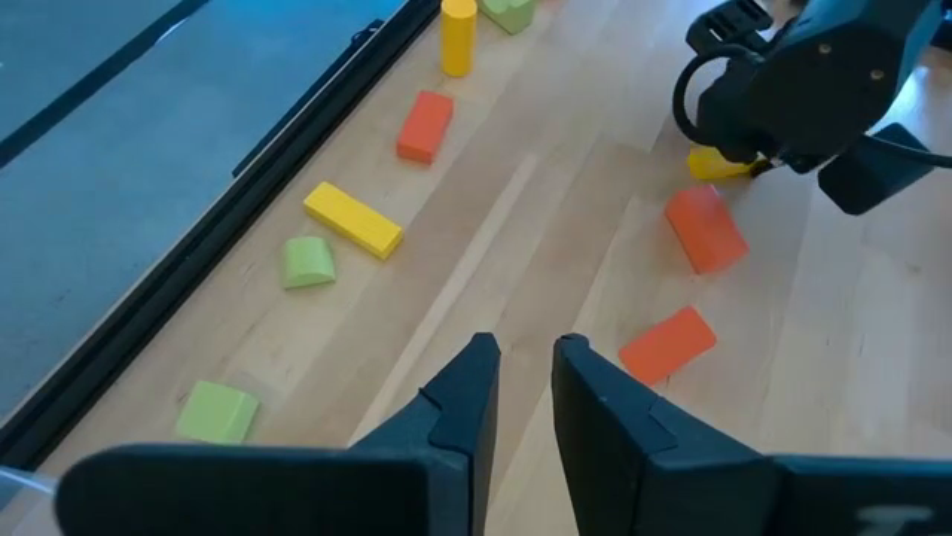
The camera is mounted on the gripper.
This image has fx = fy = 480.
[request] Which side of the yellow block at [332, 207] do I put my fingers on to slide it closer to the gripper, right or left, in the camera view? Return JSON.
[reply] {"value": "left"}
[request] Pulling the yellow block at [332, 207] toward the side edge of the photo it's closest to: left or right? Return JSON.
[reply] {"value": "left"}
